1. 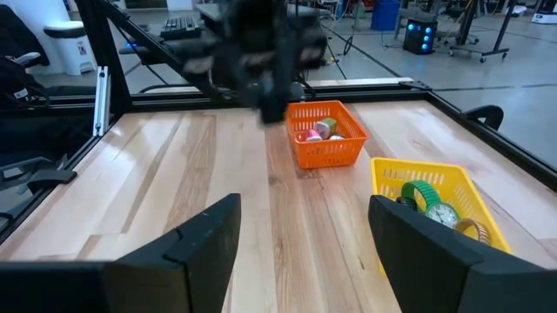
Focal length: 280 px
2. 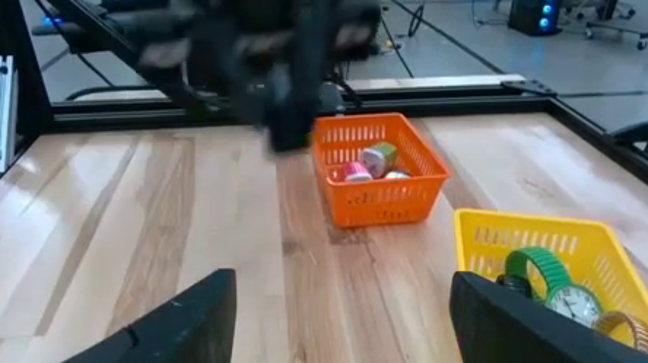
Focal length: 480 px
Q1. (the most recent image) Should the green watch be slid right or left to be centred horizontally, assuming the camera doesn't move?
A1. Left

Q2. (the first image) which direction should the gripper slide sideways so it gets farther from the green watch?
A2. Left

